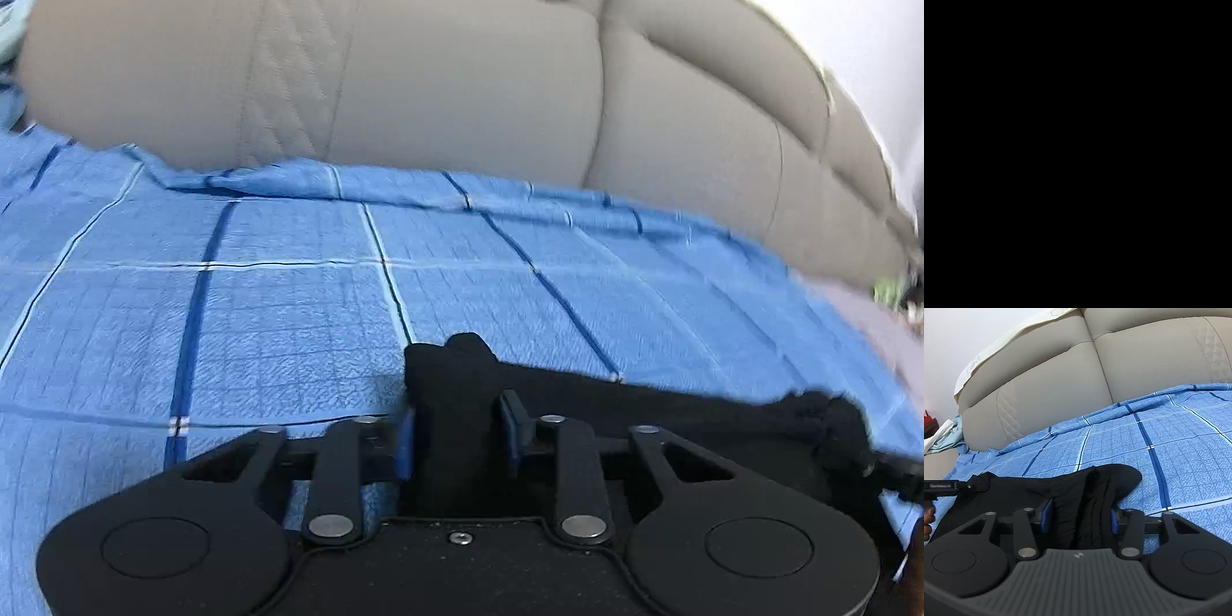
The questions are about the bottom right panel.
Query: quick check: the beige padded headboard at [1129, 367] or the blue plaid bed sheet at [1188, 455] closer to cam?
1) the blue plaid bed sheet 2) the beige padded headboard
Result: 1
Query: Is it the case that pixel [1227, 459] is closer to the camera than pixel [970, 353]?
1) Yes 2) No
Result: 1
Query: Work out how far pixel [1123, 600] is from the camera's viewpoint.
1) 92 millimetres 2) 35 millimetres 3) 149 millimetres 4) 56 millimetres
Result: 2
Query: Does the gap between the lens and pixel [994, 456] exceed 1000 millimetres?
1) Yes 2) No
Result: 2
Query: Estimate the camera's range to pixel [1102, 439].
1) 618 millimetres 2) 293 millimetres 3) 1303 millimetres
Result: 2
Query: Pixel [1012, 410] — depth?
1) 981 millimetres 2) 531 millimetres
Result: 2
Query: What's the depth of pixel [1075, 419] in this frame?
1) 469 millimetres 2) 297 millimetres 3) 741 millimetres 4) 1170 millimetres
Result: 1
